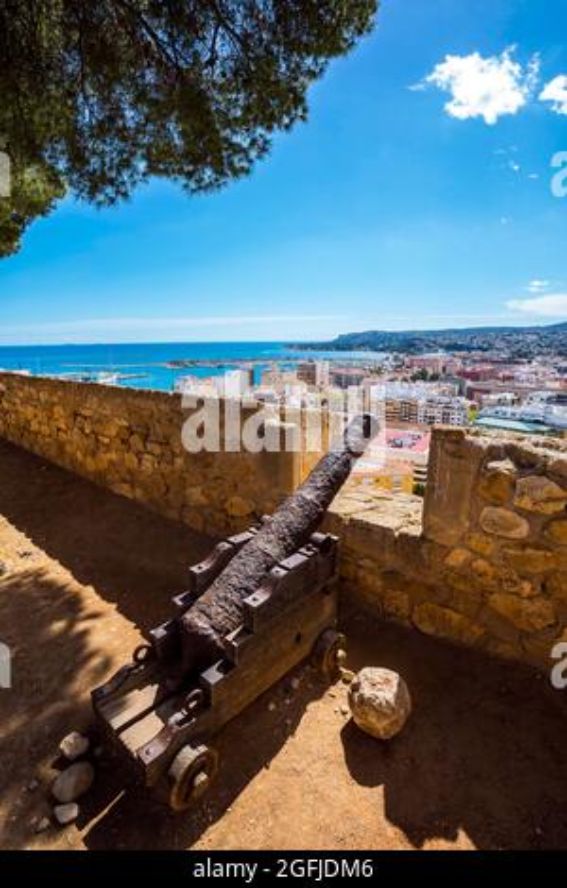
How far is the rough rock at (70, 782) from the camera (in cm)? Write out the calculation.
Opposite edges: (52, 796), (93, 768)
True size ≈ 23.4 cm
Size in the image = √((93 - 52)² + (796 - 768)²) = 50 px
Focal length ≈ 430 px
Distance from the camera = focal length × true size / size in the image = 430 × 23.4 / 50 = 201.2 cm
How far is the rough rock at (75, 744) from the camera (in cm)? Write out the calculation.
Opposite edges: (58, 746), (89, 746)
True size ≈ 15.7 cm
Size in the image = 89 - 58 = 31 px
Distance from the camera = focal length × true size / size in the image = 430 × 15.7 / 31 = 217.8 cm
